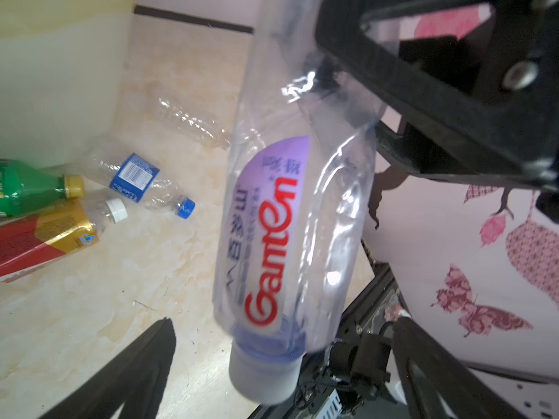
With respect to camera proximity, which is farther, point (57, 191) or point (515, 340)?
point (515, 340)

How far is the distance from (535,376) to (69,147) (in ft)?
3.12

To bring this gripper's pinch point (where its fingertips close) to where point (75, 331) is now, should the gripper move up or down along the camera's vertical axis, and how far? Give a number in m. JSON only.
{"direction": "down", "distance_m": 0.094}

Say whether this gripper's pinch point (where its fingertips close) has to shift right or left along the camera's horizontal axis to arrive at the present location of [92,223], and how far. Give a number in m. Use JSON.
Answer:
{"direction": "left", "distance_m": 0.230}

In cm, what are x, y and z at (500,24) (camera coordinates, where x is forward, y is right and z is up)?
(7.5, 7.4, 5.8)

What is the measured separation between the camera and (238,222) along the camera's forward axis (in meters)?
0.08

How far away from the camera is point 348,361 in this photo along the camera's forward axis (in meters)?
0.45

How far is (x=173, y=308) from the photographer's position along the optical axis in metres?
0.36

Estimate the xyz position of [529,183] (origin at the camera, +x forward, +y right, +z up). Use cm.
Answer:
(7.3, 7.9, 0.8)

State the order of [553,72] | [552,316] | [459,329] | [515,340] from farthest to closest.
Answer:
[459,329], [515,340], [552,316], [553,72]

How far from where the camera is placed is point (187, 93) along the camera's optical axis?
1.515 ft

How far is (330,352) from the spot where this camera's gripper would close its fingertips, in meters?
0.46

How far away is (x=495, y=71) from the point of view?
7.4 cm

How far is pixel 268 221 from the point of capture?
0.08 metres

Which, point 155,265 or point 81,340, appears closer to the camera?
point 81,340

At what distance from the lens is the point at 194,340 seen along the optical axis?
0.37m

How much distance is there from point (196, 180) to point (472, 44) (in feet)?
1.33

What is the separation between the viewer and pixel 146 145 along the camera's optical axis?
1.299 feet

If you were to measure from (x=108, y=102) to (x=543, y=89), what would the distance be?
376 millimetres

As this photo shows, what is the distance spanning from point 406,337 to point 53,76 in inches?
11.41

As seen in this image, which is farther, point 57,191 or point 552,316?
point 552,316

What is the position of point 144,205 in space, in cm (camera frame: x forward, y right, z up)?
(35.7, -20.4, 0.6)

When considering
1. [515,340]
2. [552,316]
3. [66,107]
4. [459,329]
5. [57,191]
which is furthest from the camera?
[459,329]

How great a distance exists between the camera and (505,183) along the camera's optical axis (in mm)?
82

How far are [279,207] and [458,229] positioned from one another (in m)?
0.62

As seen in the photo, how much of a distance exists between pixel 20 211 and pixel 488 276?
0.81 meters

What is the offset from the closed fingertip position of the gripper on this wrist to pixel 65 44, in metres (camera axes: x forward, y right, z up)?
(0.070, -0.155, 0.159)
